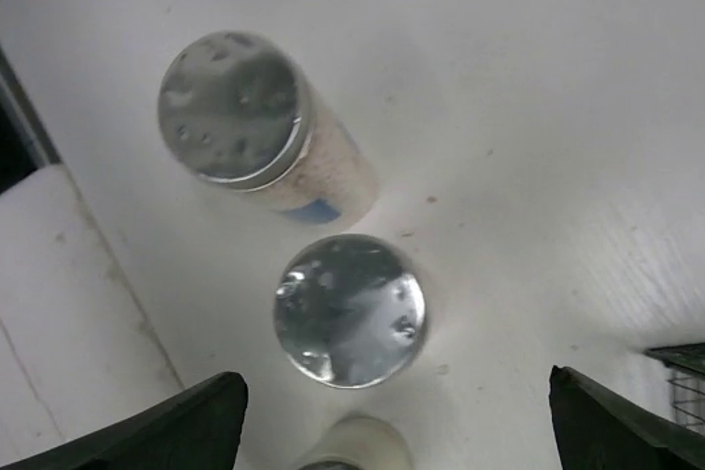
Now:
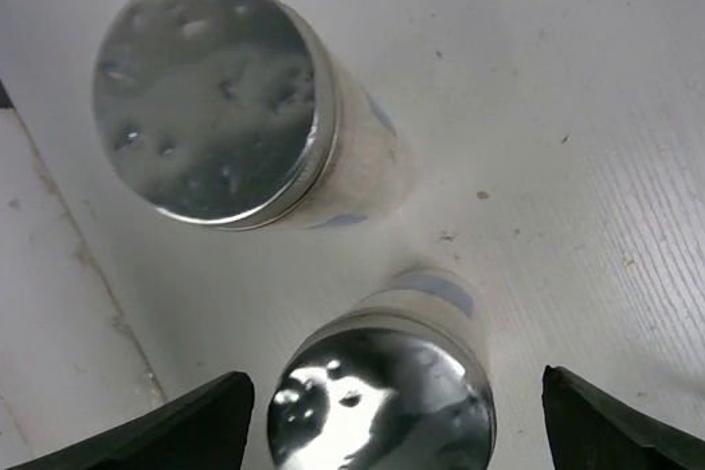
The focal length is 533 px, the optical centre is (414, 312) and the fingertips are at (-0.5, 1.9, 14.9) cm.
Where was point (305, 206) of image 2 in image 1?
[292, 176]
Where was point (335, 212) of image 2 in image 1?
[314, 196]
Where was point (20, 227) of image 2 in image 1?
[64, 256]
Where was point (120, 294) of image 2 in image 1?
[145, 303]
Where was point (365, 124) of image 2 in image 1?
[334, 129]
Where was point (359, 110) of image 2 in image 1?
[328, 118]
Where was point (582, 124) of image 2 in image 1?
[502, 140]
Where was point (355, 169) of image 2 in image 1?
[327, 159]
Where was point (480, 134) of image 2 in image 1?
[425, 153]
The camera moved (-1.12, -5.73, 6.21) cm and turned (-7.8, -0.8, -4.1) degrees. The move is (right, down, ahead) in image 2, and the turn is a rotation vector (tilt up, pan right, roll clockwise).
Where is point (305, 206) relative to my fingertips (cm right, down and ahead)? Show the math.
In image 1: (292, 176)
Lens distortion: small
Without the rotation = (292, 176) rotated by (7.8, 0.8, 4.1) degrees = (307, 87)
Disparity in y = 87 - 206 = -119 px
Pixels from centre = 87 - 312 = -225 px
Depth = (focal length * move down - pixels from centre * move ahead) / disparity = (533 * (-5.73) - (-225) * 6.21) / (-119) = (-3054.09 - (-1397.25)) / (-119) = -1656.84 / (-119) = 13.9 cm
Right of the camera = (x - centre x) * depth / focal length = (305 - 414) * 13.9 / 533 = -2.8 cm
Down from the camera = (y - centre y) * depth / focal length = (206 - 312) * 13.9 / 533 = -2.8 cm
From the fingertips = (right, down, depth) - fingertips = (-2.8, -2.8, 13.9) - (-0.5, 1.9, 14.9) = (-2.3, -4.7, -1.0) cm
Between the fingers? no
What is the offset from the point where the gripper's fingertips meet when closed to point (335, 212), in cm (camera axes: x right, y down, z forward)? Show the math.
In image 1: (314, 196)
Lens distortion: small
Without the rotation = (314, 196) rotated by (7.8, 0.8, 4.1) degrees = (329, 111)
Disparity in y = 111 - 212 = -101 px
Pixels from centre = 111 - 312 = -201 px
Depth = (focal length * move down - pixels from centre * move ahead) / disparity = (533 * (-5.73) - (-201) * 6.21) / (-101) = (-3054.09 - (-1248.21)) / (-101) = -1805.88 / (-101) = 17.9 cm
Right of the camera = (x - centre x) * depth / focal length = (335 - 414) * 17.9 / 533 = -2.7 cm
Down from the camera = (y - centre y) * depth / focal length = (212 - 312) * 17.9 / 533 = -3.4 cm
From the fingertips = (right, down, depth) - fingertips = (-2.7, -3.4, 17.9) - (-0.5, 1.9, 14.9) = (-2.2, -5.3, 3.0) cm
Between the fingers? no
